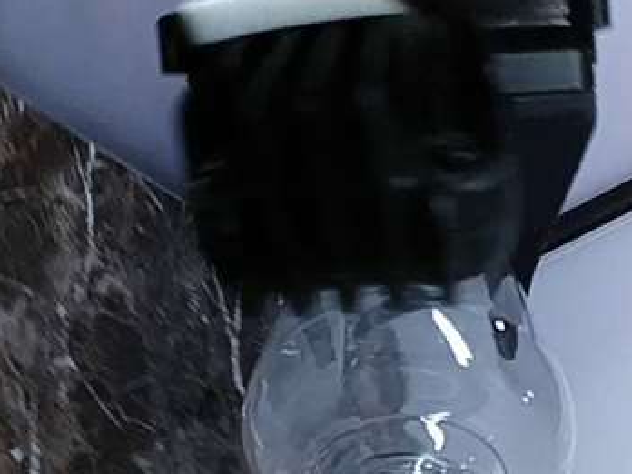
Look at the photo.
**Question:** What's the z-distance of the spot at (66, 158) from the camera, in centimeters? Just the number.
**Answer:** 53.7

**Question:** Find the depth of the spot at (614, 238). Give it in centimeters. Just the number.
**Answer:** 76.5

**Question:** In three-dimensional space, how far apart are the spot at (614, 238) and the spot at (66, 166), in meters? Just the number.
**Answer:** 0.669

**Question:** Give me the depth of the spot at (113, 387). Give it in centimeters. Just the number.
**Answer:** 46.6

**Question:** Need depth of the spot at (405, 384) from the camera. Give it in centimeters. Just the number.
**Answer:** 10.2

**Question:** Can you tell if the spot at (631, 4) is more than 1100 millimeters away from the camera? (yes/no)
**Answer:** No.

